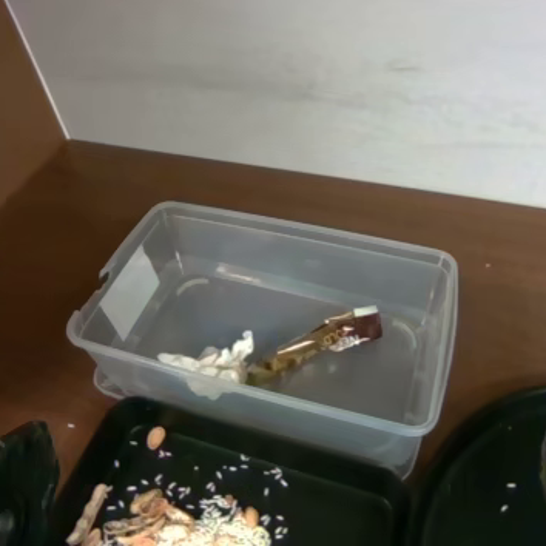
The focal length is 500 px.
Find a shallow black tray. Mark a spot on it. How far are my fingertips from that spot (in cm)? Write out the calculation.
Where the fingertips would meet: pixel (298, 446), depth ≈ 9.5 cm
Shallow black tray: pixel (341, 506), depth ≈ 41.7 cm
Ahead = object depth − fingertip depth = 41.7 − 9.5 = 32.2 cm
Right of the fingertips ≈ 3.3 cm
Down from the fingertips ≈ 16.4 cm
Straight-line distance = √(ahead² + right² + down²) = √(32.2² + 3.3² + 16.4²) = 36.3 cm
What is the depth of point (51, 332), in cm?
55.4
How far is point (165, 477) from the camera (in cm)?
43.8
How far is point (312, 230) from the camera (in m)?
0.503
